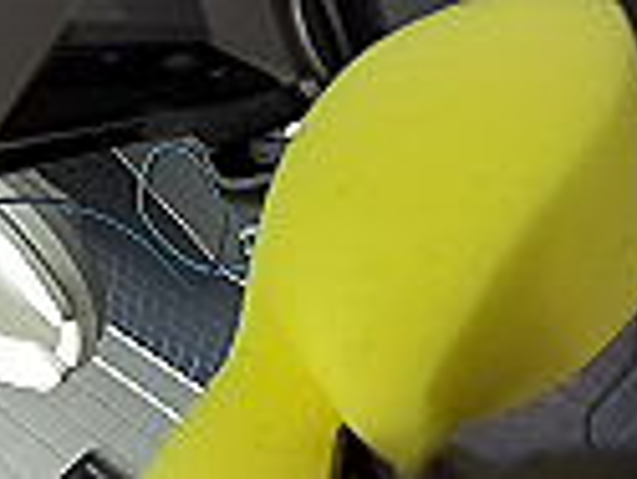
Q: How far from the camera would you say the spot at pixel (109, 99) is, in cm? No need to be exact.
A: 25 centimetres
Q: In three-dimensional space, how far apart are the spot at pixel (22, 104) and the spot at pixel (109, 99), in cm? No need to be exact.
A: 5 centimetres
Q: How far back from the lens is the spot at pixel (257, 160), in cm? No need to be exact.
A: 57 centimetres
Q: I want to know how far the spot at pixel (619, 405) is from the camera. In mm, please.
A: 716 millimetres
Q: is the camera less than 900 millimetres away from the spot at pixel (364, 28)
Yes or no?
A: yes
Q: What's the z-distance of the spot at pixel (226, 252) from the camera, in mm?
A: 597 millimetres
